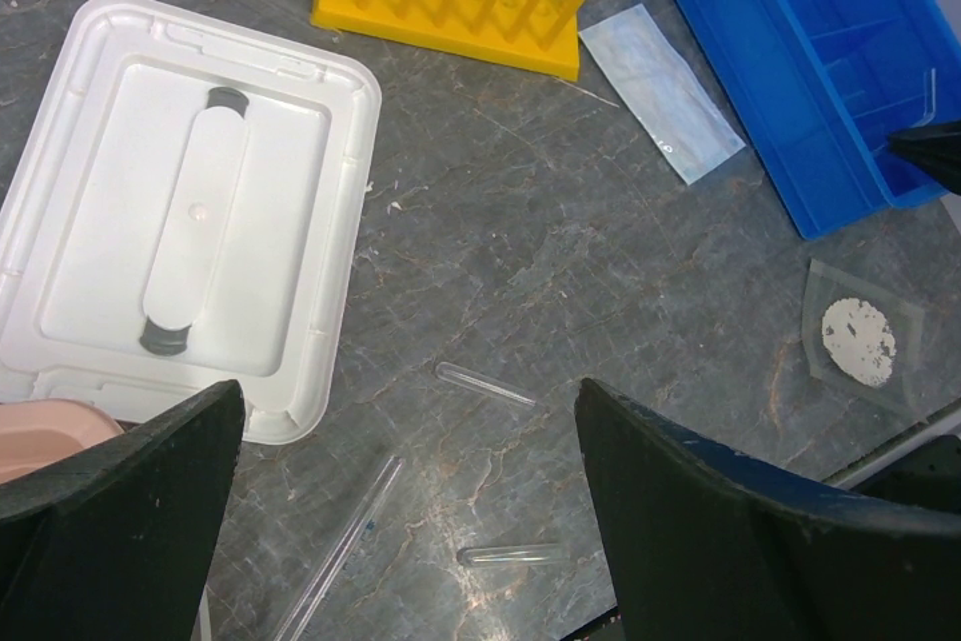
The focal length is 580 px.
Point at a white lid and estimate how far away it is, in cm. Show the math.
Pixel: (180, 214)
Edge pixels: (10, 189), (351, 252)
Apparent size = √((351 - 10)² + (252 - 189)²) = 347 px
Actual size ≈ 21.9 cm
Depth = focal length × actual size / apparent size = 580 × 21.9 / 347 = 36.6 cm
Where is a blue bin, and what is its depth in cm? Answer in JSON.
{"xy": [872, 60], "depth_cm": 59.8}
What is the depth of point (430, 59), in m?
0.481
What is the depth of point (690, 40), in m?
0.570
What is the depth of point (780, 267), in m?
0.526
